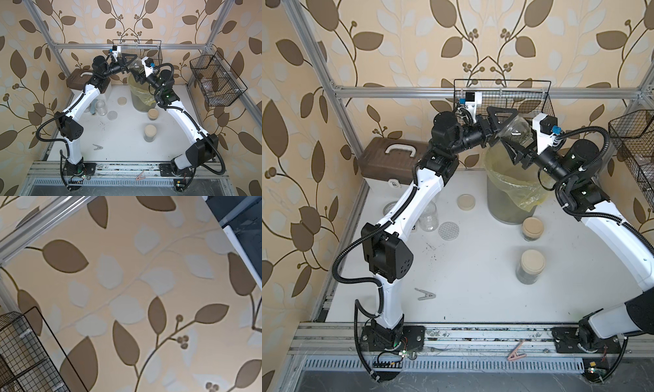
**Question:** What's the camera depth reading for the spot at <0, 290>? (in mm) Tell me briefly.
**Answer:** 604 mm from the camera.

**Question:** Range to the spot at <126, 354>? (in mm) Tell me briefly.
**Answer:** Estimated at 646 mm.

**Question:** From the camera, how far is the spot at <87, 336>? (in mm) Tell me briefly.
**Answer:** The spot at <87, 336> sits about 638 mm away.

